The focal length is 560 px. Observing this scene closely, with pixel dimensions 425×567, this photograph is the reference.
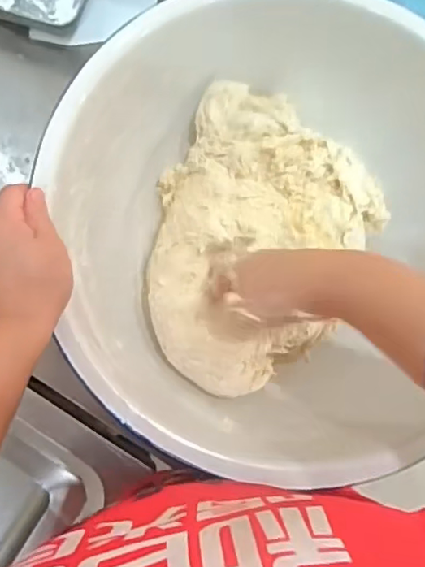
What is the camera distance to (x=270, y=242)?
1.610 ft

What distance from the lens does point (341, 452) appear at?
0.45m

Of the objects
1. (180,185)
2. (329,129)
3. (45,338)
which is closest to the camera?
(45,338)

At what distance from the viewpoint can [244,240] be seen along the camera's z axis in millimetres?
497

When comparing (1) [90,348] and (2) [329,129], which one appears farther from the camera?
(2) [329,129]

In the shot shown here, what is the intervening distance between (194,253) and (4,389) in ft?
0.70

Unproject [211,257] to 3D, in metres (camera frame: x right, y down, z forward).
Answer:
(-0.003, -0.024, 0.498)

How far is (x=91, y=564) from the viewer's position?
226mm

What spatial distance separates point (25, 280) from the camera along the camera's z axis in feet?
1.22

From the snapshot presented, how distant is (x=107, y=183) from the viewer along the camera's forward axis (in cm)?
50.0

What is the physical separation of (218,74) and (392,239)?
0.24 meters

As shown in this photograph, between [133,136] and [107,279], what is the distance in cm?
13.3

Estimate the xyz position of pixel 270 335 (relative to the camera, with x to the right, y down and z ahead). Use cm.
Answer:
(4.7, 4.4, 49.7)

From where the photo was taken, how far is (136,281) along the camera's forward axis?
1.762ft

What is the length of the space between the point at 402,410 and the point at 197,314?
0.605ft

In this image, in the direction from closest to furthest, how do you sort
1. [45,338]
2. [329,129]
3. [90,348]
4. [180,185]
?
[45,338] → [90,348] → [180,185] → [329,129]

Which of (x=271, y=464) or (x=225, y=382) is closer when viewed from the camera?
(x=271, y=464)

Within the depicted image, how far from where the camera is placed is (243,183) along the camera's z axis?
0.51 m

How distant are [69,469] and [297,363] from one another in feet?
0.81

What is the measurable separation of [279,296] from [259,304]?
0.01 meters

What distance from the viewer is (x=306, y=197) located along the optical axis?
0.52m

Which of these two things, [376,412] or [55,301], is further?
[376,412]

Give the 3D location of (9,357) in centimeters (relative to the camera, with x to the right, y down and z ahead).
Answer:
(-13.2, 4.7, 34.8)
